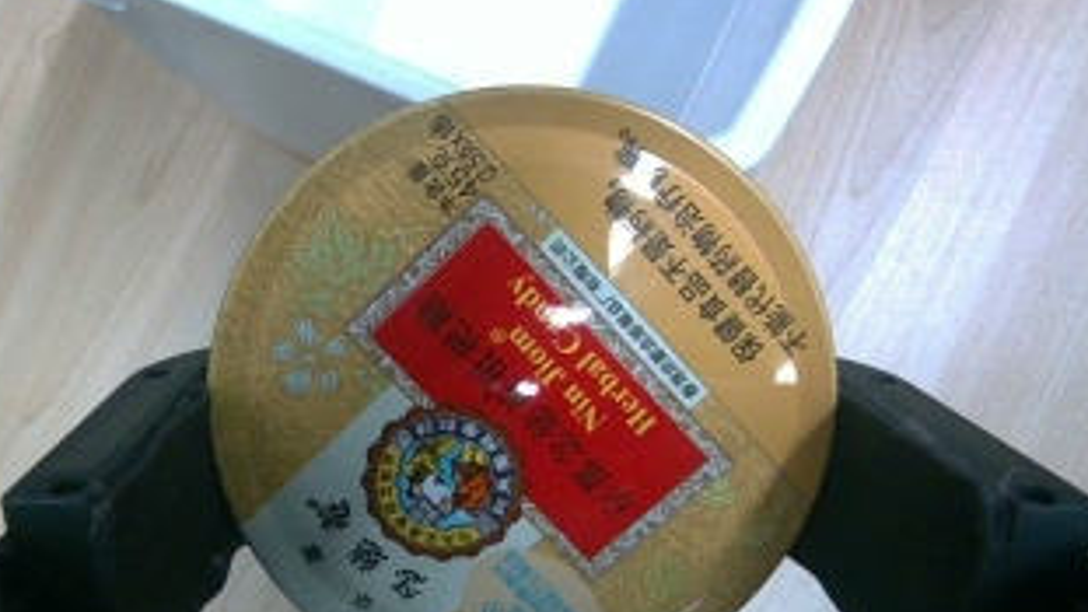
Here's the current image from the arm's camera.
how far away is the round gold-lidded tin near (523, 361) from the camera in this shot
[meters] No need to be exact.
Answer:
0.08 meters
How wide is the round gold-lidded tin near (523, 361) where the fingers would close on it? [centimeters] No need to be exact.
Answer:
7 centimeters
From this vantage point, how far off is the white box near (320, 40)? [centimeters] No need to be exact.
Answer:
13 centimeters
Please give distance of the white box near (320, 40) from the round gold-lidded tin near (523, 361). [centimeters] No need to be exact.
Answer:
8 centimeters
